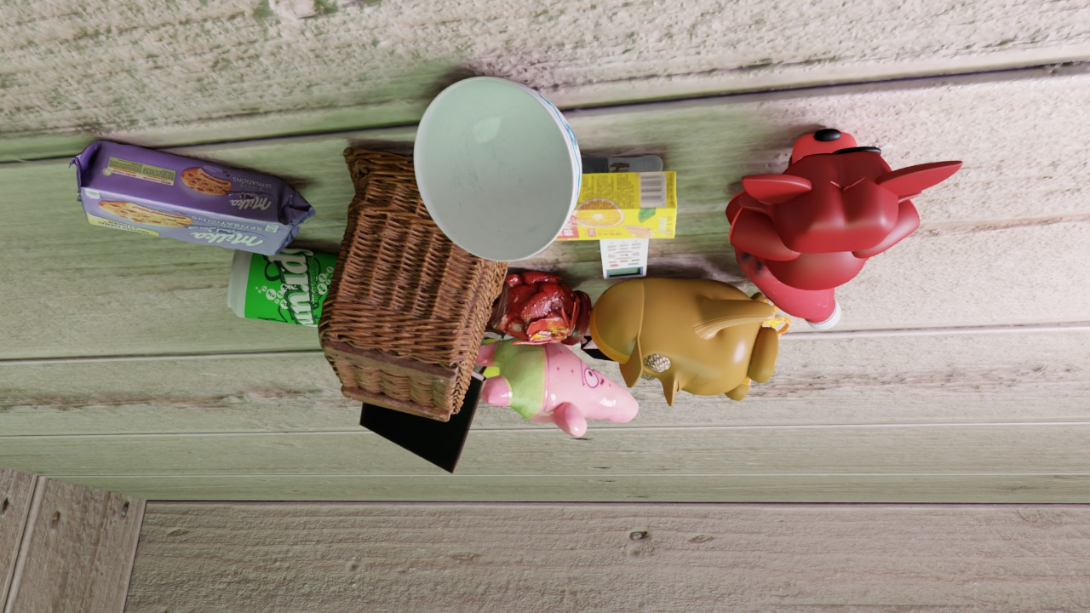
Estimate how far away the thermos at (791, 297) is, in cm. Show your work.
Edge pixels: (741, 270), (841, 311)
Actual span parallel to the image plane ≈ 11.9 cm
Span in pixels = √((841 - 741)² + (311 - 270)²) = 108 px
Focal length ≈ 780 px
Distance from the camera = focal length · actual span / span in pixels = 780 · 11.9 / 108 = 85.9 cm
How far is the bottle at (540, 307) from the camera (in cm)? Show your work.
Edge pixels: (494, 307), (592, 307)
Actual span parallel to the image plane ≈ 11.7 cm
Span in pixels = 592 - 494 = 98 px
Distance from the camera = focal length · actual span / span in pixels = 780 · 11.7 / 98 = 93.1 cm
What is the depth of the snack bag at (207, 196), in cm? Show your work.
Edge pixels: (72, 163), (314, 210)
Actual span parallel to the image plane ≈ 23.7 cm
Span in pixels = √((314 - 72)² + (210 - 163)²) = 247 px
Distance from the camera = focal length · actual span / span in pixels = 780 · 23.7 / 247 = 74.8 cm
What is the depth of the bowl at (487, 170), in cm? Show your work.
Edge pixels: (499, 77), (499, 262)
Actual span parallel to the image plane ≈ 15.0 cm
Span in pixels = 262 - 77 = 185 px
Distance from the camera = focal length · actual span / span in pixels = 780 · 15.0 / 185 = 63.2 cm
